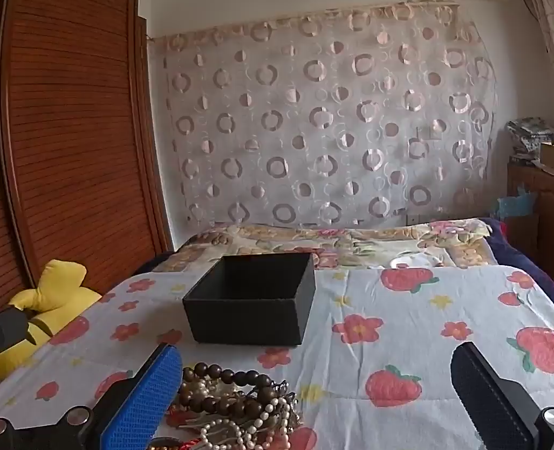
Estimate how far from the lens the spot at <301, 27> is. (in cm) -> 193.1cm.
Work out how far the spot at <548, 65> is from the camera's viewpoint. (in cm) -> 155.7cm.
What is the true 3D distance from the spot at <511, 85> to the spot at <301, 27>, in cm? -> 146.9cm.
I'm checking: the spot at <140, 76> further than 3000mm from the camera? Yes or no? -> No.
